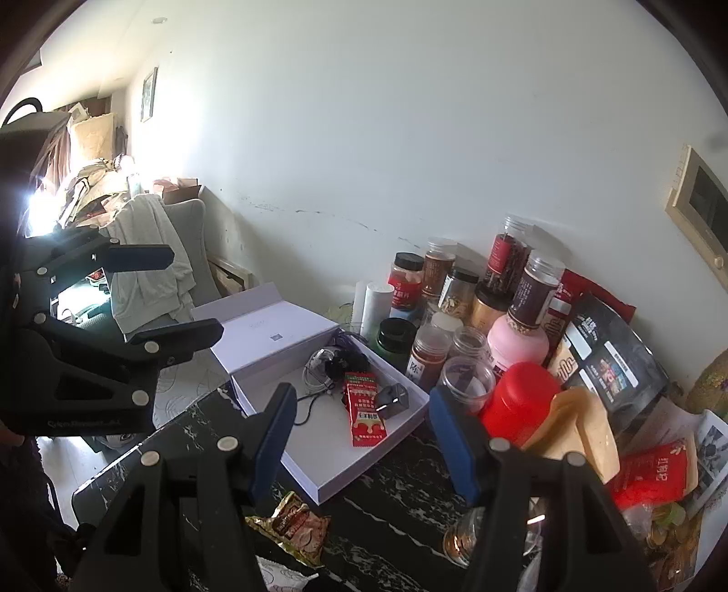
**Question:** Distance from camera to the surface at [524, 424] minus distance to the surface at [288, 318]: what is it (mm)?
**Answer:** About -278 mm

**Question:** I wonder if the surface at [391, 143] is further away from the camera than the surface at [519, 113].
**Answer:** Yep

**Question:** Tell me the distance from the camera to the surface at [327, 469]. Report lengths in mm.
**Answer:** About 352 mm

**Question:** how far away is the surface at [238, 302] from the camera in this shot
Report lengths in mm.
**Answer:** About 624 mm

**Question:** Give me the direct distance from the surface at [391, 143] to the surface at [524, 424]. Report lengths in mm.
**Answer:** About 567 mm

